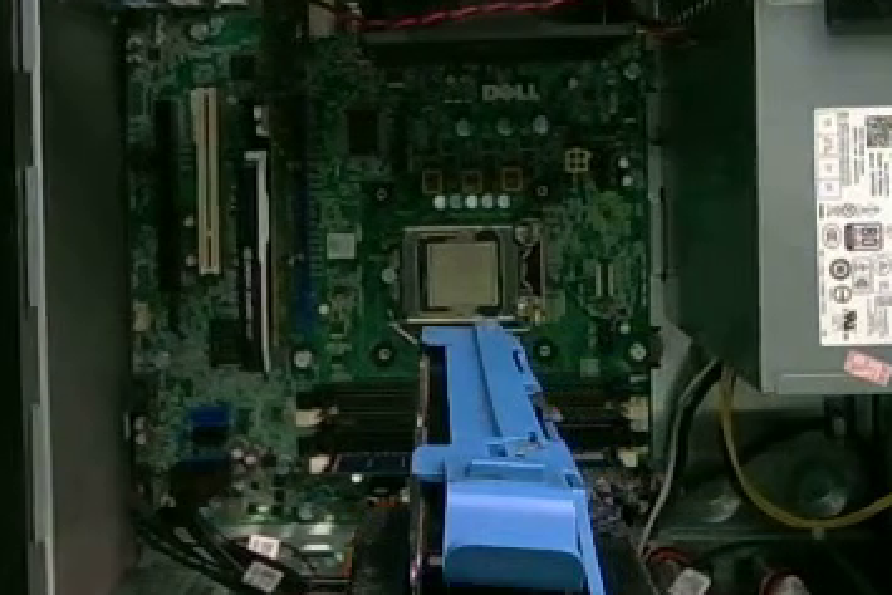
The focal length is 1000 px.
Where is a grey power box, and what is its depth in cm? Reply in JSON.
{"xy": [843, 194], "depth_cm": 32.2}
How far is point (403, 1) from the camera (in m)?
0.32
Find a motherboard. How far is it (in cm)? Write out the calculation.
Location: (345, 189)
Opposite edges: (131, 262), (646, 252)
Apparent span = √((646 - 131)² + (262 - 252)²) = 515 px
True span ≈ 24.1 cm
Distance from the camera = focal length · true span / apparent span = 1000 · 24.1 / 515 = 46.8 cm
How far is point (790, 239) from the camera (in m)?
0.32
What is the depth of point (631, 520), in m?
0.46
